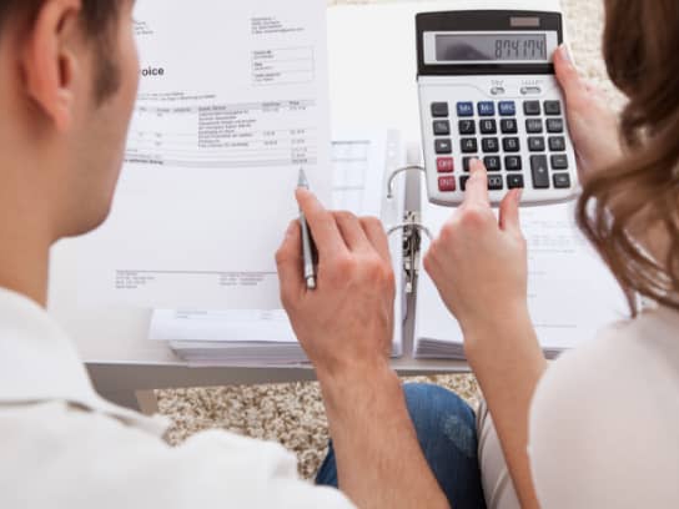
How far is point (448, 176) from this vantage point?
0.59 m

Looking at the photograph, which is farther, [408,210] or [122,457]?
[408,210]

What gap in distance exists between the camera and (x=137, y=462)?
32 centimetres

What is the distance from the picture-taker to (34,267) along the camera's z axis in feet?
1.30

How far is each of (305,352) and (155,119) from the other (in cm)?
21

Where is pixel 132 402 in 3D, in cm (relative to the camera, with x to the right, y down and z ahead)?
(-20, 15, 76)

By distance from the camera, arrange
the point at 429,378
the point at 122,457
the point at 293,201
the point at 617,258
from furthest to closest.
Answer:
the point at 429,378
the point at 293,201
the point at 617,258
the point at 122,457

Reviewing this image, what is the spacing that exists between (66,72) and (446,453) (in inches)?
16.6

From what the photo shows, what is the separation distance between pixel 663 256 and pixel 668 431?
12cm

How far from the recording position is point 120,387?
640 mm

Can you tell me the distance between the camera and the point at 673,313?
0.35m

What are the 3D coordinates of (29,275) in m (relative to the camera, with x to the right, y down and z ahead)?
(-0.16, 0.01, 0.39)

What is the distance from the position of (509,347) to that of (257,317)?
20 cm

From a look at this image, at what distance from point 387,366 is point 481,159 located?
0.59ft

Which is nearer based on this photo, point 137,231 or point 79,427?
point 79,427

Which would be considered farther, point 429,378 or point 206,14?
point 429,378

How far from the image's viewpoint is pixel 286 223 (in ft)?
1.87

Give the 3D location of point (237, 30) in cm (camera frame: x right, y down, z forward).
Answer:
(-8, -17, 59)

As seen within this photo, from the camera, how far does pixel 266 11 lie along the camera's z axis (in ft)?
1.92

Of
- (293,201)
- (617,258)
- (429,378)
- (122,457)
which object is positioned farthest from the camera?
(429,378)

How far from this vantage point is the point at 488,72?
62 centimetres

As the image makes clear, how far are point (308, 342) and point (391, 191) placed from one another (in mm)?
165

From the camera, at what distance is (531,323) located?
0.52 metres
